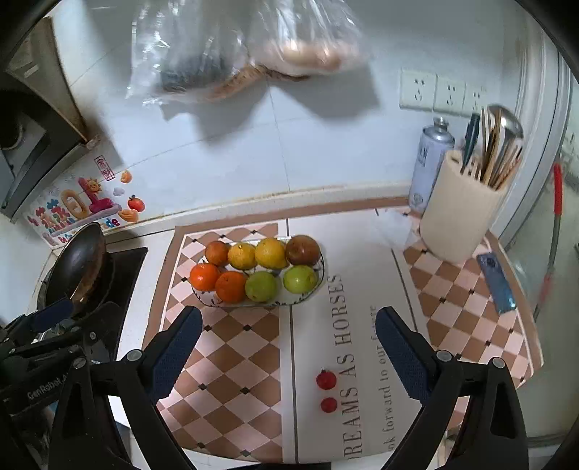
Operator: In the camera image, which way should you not move to go from the green fruit at (300, 280) toward the red apple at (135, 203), left or right?
Robot: right
Operator: Rotate the picture 90 degrees anticlockwise: which edge, bottom or top, is the red apple now closer to?
Robot: bottom
